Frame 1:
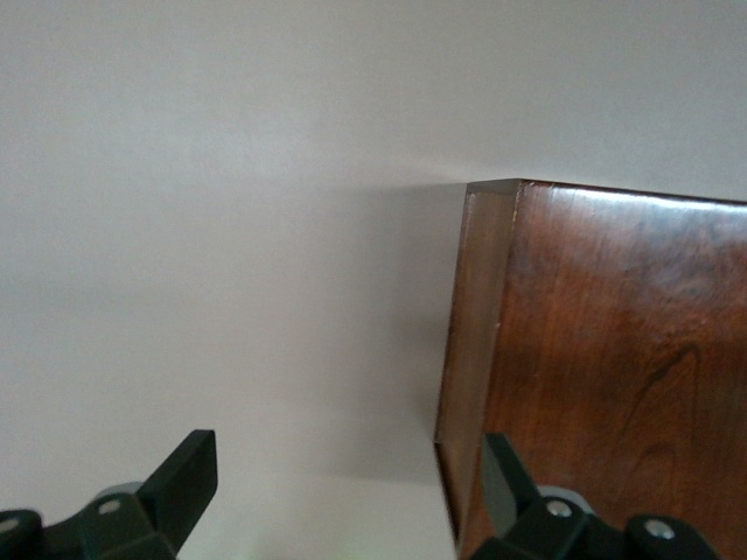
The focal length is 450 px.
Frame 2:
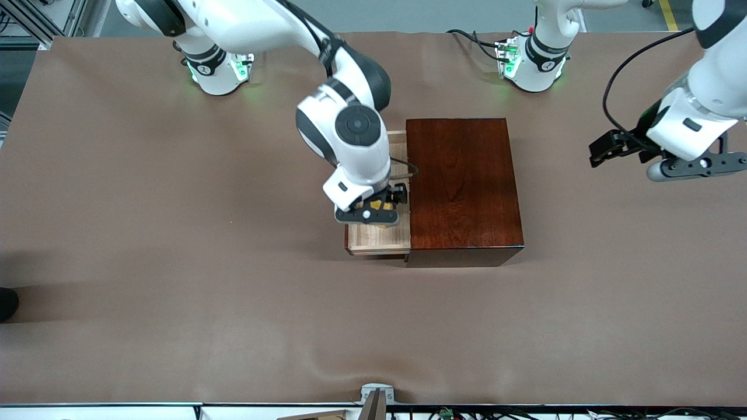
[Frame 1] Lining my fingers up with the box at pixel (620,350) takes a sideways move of 204mm right.
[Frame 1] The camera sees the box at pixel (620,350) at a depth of 359mm.
